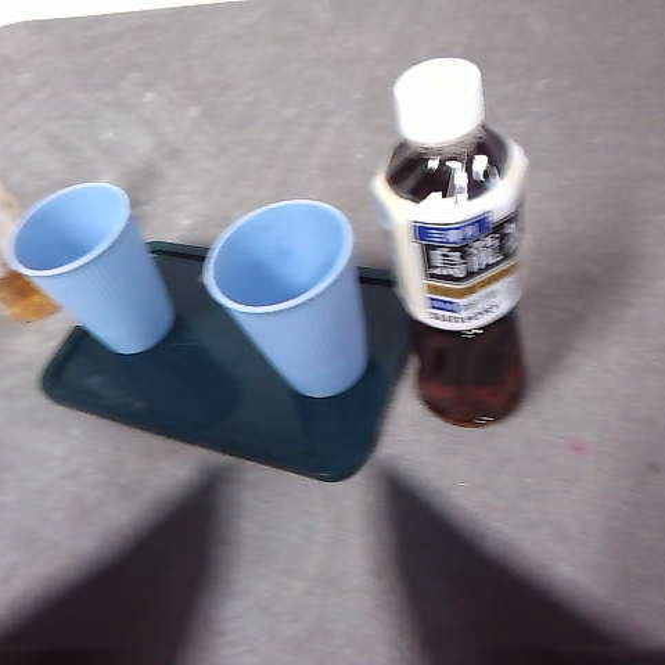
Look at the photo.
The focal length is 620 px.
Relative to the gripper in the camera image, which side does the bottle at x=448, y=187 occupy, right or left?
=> right
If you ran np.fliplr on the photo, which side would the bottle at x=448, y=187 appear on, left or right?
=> left
